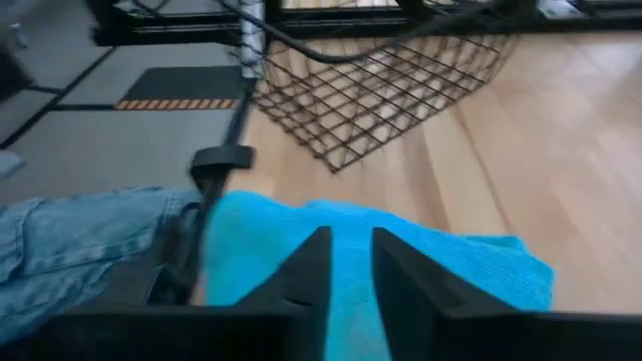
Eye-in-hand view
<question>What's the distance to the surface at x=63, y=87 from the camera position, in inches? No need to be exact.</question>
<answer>around 82 in</answer>
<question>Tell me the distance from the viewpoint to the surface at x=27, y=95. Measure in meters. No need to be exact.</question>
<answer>around 2.05 m</answer>
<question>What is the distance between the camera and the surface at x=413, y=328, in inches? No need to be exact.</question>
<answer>around 3 in</answer>
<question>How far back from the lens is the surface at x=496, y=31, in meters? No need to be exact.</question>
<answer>around 0.46 m</answer>
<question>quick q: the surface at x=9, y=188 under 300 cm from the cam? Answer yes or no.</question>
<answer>yes</answer>
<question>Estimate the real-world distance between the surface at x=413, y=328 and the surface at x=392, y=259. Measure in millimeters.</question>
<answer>around 17 mm</answer>
